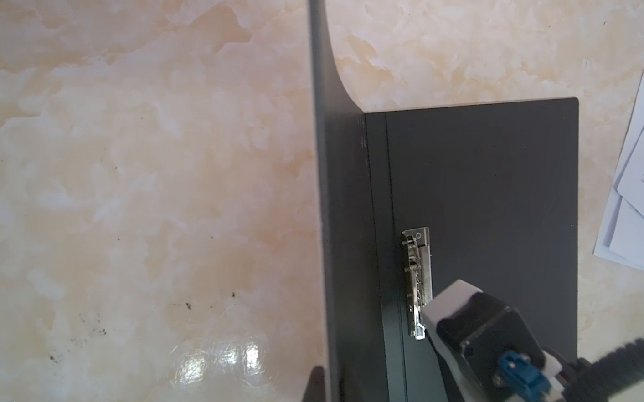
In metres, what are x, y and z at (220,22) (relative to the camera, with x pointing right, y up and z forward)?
(-0.075, 0.124, 0.234)

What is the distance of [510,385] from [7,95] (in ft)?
1.065

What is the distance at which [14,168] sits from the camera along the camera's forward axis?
0.688 feet

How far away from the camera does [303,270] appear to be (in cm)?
26.4

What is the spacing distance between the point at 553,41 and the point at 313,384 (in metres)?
0.392

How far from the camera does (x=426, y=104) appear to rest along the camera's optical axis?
283 millimetres

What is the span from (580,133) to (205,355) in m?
0.435

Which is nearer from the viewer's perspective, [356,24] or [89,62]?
[89,62]

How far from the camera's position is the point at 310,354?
0.893 feet

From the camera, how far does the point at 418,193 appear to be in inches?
11.26

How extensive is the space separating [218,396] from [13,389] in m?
0.138

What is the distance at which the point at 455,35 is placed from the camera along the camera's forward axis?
0.285 m

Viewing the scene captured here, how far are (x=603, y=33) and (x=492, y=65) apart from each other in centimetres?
15.6

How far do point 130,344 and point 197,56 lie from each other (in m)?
0.208

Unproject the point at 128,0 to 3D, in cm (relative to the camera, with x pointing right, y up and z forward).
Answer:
(-13.3, 12.9, 21.9)

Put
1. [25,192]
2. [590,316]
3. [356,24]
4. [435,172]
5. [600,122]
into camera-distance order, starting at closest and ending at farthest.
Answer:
[25,192], [356,24], [435,172], [600,122], [590,316]

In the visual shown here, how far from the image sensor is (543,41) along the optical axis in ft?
1.024

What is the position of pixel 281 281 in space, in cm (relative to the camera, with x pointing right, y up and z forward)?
(-3.4, -6.4, 26.0)

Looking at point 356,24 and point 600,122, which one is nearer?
point 356,24

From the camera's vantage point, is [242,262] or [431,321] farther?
[242,262]

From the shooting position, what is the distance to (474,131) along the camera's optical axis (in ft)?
0.975

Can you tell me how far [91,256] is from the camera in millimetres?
224

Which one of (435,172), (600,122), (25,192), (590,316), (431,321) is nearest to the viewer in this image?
(431,321)
